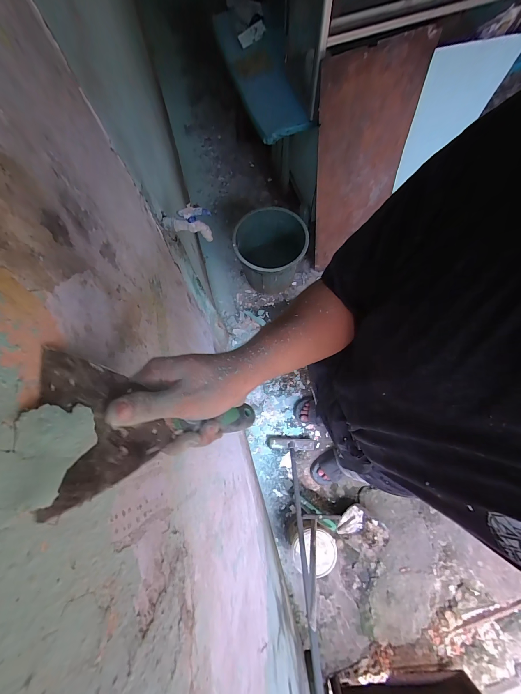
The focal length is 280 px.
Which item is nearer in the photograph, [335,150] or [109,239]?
[109,239]

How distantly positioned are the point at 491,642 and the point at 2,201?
8.548ft

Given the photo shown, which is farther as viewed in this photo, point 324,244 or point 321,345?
point 324,244

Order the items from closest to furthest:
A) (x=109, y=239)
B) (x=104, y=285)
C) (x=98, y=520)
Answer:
(x=98, y=520), (x=104, y=285), (x=109, y=239)

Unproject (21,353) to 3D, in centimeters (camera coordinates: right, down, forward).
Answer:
(-13.3, 0.4, 15.8)

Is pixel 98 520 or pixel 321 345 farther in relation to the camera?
pixel 321 345

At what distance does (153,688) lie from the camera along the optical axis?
199 millimetres

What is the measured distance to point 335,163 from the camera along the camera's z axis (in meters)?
1.114

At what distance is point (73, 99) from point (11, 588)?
1.493 ft

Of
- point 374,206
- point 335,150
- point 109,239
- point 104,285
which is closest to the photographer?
point 104,285

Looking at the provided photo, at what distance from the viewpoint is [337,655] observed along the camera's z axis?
1.392 meters

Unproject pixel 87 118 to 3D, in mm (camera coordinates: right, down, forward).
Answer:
(-219, -289, 357)

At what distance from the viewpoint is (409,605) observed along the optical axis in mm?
1431

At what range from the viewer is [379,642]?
1437 millimetres

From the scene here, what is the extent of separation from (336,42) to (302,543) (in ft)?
5.534

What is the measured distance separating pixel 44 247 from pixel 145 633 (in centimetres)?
28.8

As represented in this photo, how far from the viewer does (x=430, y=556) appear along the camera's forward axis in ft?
4.827

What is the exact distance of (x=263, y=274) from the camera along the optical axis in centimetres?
128.7

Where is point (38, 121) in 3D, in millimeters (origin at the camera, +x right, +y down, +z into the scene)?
(-186, -189, 237)

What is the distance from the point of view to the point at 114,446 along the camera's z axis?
187 mm

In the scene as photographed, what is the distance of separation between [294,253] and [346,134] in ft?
2.149

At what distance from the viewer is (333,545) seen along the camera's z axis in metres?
1.215

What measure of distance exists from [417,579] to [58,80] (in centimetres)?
214.1
